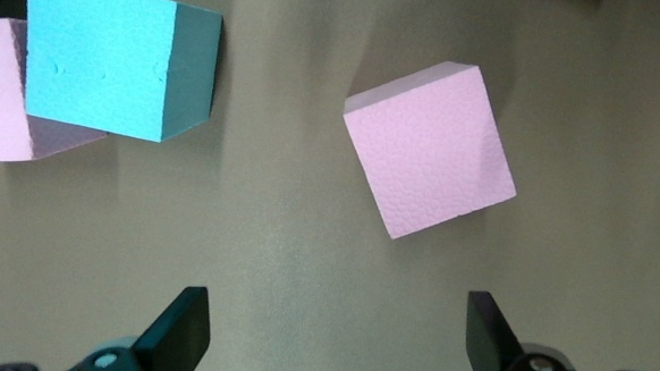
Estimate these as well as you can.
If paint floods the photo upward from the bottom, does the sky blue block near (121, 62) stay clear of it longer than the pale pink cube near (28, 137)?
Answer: Yes
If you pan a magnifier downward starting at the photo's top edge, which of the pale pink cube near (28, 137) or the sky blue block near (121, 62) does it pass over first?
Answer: The sky blue block
